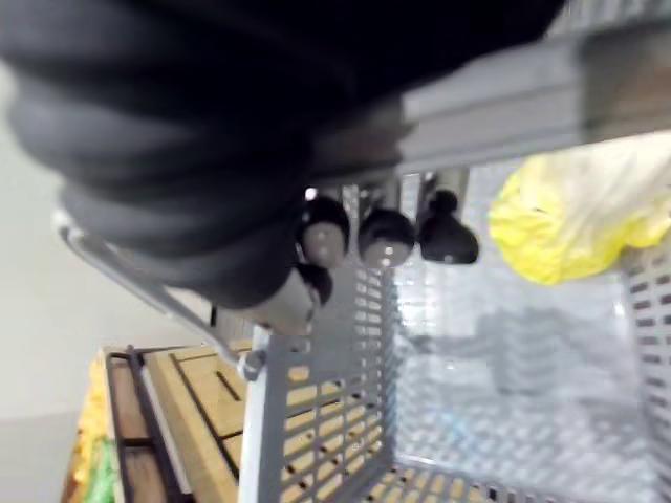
| closest to lens, the spot at (180, 266) or the basket at pixel (440, 398) | the spot at (180, 266) |
| camera depth of the spot at (289, 204) | 68 millimetres |
| the spot at (460, 260) z distance from camera | 109 millimetres |
| estimated depth of the spot at (393, 458) | 313 millimetres |
| distance from camera to the spot at (553, 469) | 253 millimetres |
| Euclidean distance the basket at pixel (440, 398) to the spot at (460, 260) | 247 millimetres |
